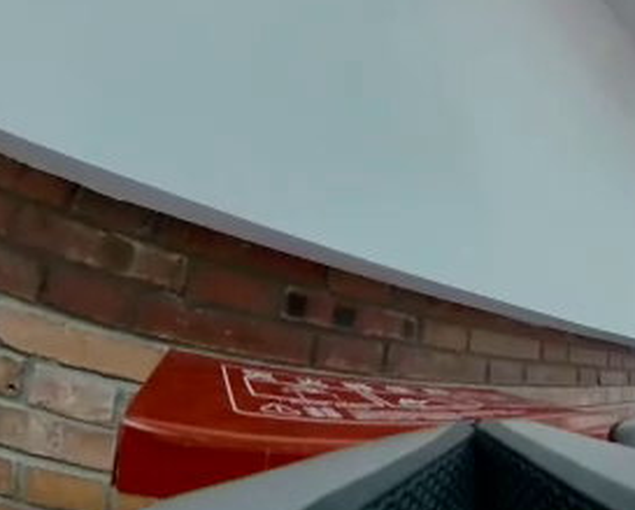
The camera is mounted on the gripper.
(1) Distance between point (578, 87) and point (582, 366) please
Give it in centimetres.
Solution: About 83.4 centimetres, straight-line.
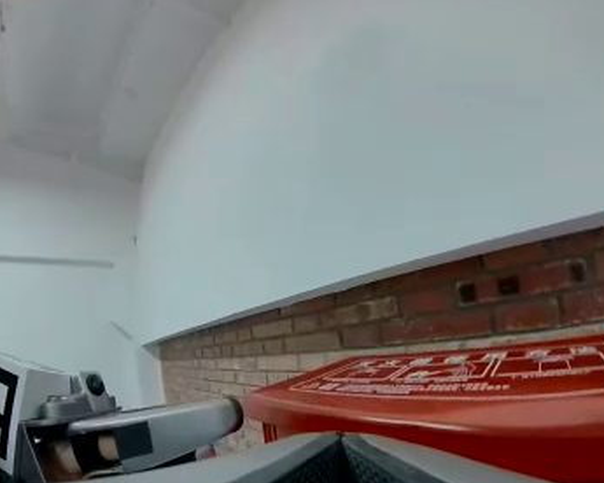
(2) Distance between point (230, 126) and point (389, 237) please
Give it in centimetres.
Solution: About 83.2 centimetres, straight-line.
